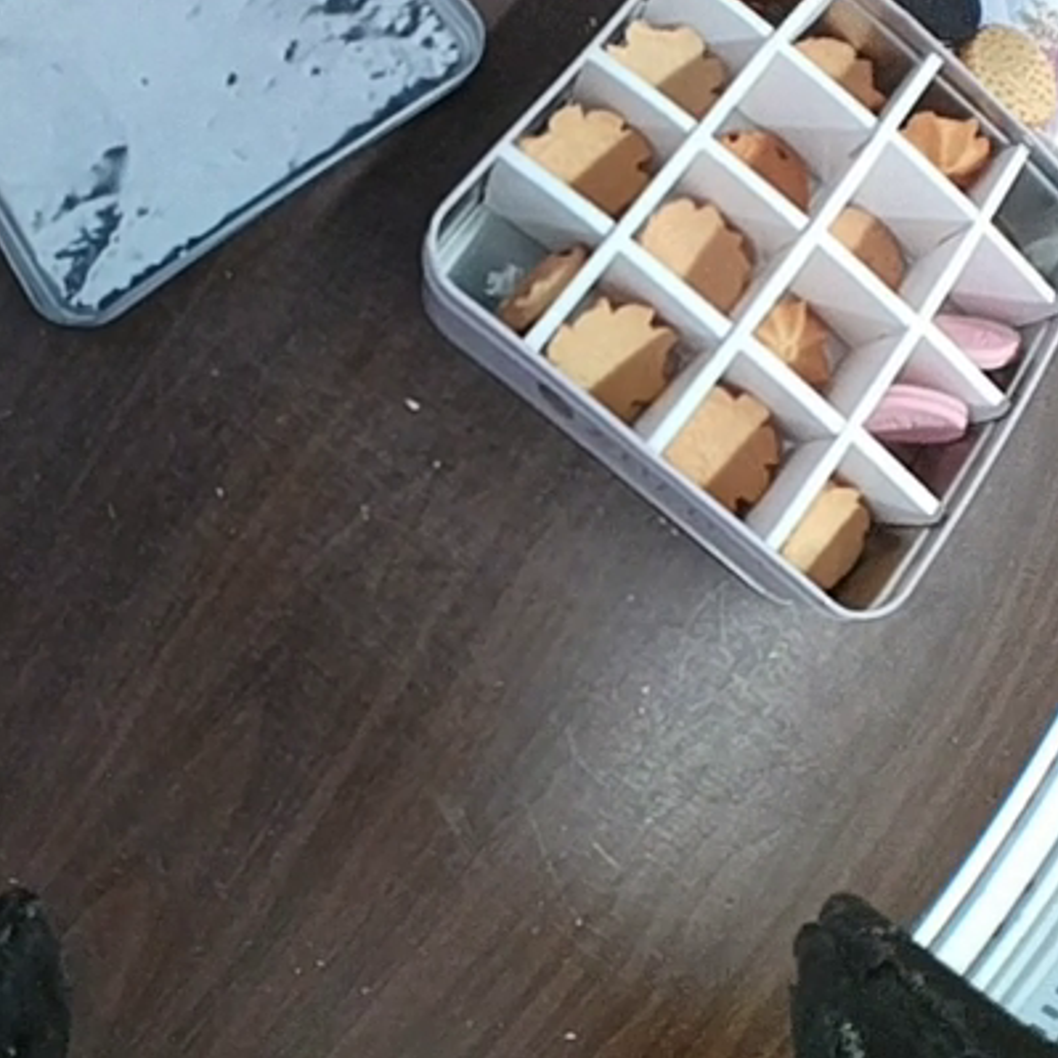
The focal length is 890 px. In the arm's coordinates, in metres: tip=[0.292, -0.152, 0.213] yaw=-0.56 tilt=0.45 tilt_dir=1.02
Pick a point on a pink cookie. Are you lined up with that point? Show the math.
Pink cookie: pixel (913, 414)
Spot straight below the gripper: (435, 669)
Gap right in the picture ≈ 0.153 m
Gap up in the picture ≈ 0.084 m
Picture right, in the arm's axes = (cos(yaw), sin(yaw)) = (cos(-0.56), sin(-0.56)) = (0.847, -0.531)
Picture up, in the arm's axes = (-sin(yaw), cos(yaw)) = (0.531, 0.847)
Move = gap right × picture right + gap up × picture up = 0.153 × (0.847, -0.531) + 0.084 × (0.531, 0.847) = (0.174, -0.010) m
New position = tip + move = (0.292, -0.152) + (0.174, -0.010) = (0.466, -0.162) m
Distance to move = √(0.174² + (-0.010)²) = 0.174 m
Lined up (within 0.02 m)? 0.174 ≥ 0.02, so no
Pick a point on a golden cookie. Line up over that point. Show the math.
Golden cookie: pixel (1014, 70)
Spot straight below the gripper: (435, 669)
Gap right in the picture ≈ 0.240 m
Gap up in the picture ≈ 0.234 m
Picture right, in the arm's axes = (cos(yaw), sin(yaw)) = (cos(-0.56), sin(-0.56)) = (0.847, -0.531)
Picture up, in the arm's axes = (-sin(yaw), cos(yaw)) = (0.531, 0.847)
Move = gap right × picture right + gap up × picture up = 0.240 × (0.847, -0.531) + 0.234 × (0.531, 0.847) = (0.328, 0.071) m
New position = tip + move = (0.292, -0.152) + (0.328, 0.071) = (0.620, -0.081) m
Distance to move = √(0.328² + 0.071²) = 0.336 m
Already lined up (within 0.02 m)? 0.336 ≥ 0.02, so no
